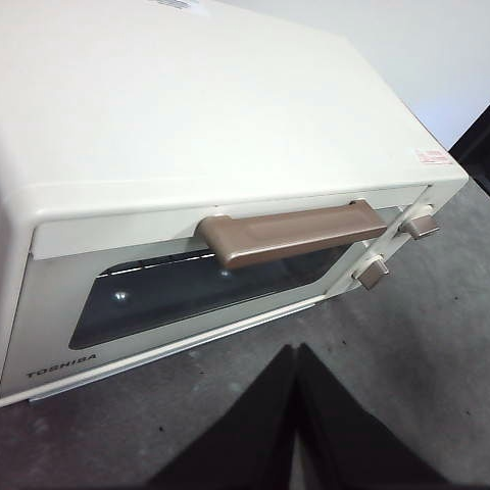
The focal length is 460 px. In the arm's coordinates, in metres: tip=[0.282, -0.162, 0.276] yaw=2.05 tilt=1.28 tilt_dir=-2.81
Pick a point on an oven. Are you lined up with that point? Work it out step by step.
Oven: pixel (167, 113)
Spot straight below the gripper: (233, 442)
Offset right in the picture ≈ -0.062 m
Offset up in the picture ≈ 0.161 m
Picture right, in the arm's axes = (cos(yaw), sin(yaw)) = (cos(2.05), sin(2.05)) = (-0.461, 0.887)
Picture up, in the arm's axes = (-sin(yaw), cos(yaw)) = (-0.887, -0.461)
Move = offset right · picture right + offset up · picture up = -0.062 · (-0.461, 0.887) + 0.161 · (-0.887, -0.461) = (-0.114, -0.129) m
Target = tip + move = (0.282, -0.162) + (-0.114, -0.129) = (0.168, -0.291) m
Length of the move = √((-0.114)² + (-0.129)²) = 0.172 m
Lined up (within 0.02 m)? 0.172 ≥ 0.02, so no
